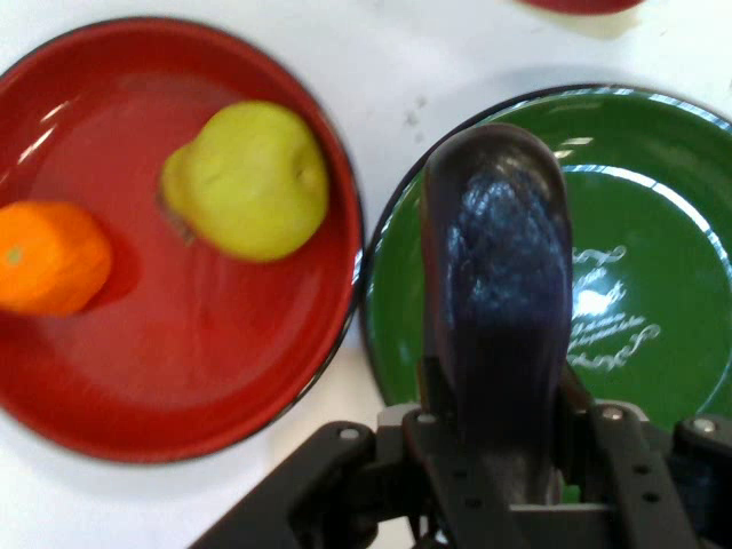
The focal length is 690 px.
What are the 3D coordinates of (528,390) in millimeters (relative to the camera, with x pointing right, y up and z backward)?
(37, -26, -157)

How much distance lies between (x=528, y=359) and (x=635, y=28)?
0.285m

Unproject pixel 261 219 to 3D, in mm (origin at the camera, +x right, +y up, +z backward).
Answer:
(-51, 27, -336)

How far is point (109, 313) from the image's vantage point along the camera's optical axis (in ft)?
1.322

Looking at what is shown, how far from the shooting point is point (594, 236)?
14.44 inches

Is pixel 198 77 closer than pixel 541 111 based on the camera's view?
No

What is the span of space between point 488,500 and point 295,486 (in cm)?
3.2

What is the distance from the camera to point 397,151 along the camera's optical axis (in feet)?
1.267

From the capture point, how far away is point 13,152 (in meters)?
0.407

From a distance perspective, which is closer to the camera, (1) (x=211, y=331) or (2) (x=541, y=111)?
(2) (x=541, y=111)

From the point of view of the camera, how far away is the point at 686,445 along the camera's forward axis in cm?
13.7

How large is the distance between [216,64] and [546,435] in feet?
0.980

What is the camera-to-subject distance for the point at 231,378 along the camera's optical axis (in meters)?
0.390

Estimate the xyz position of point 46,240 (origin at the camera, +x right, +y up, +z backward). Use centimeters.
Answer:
(-16.8, 1.7, -36.5)

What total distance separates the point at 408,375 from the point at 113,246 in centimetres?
18.7

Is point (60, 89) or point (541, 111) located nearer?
point (541, 111)

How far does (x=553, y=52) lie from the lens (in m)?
0.377

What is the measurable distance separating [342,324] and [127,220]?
14.8cm

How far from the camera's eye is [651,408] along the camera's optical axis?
35.8 cm

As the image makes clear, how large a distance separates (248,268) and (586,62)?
0.709 feet

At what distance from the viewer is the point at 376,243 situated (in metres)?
0.355
